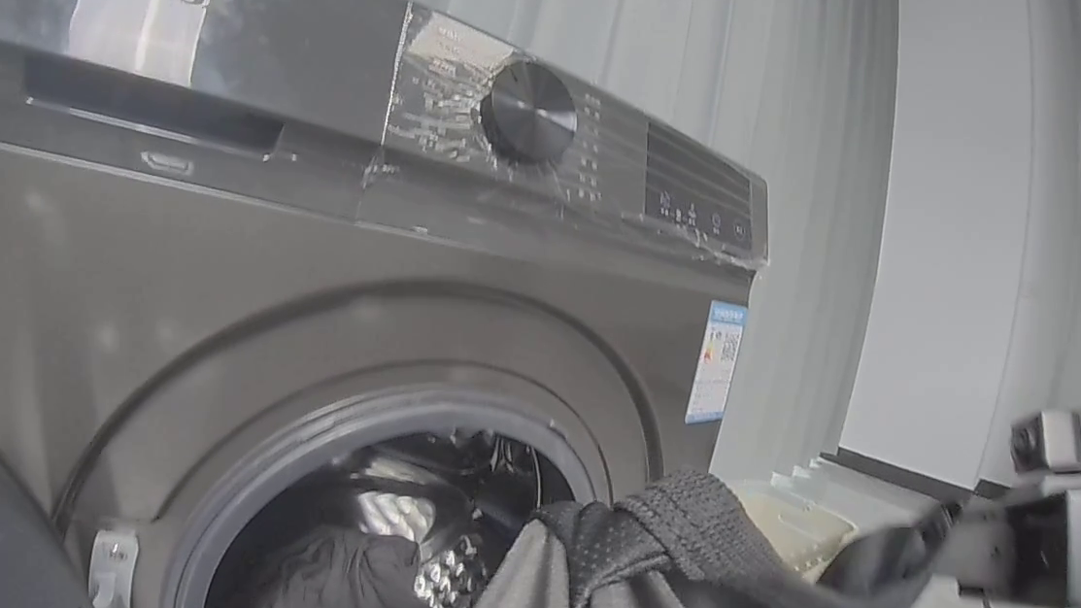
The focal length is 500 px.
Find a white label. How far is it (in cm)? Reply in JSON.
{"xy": [726, 320], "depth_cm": 46.5}
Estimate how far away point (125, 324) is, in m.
0.185
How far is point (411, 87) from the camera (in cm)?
25.3
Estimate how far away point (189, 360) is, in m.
0.207
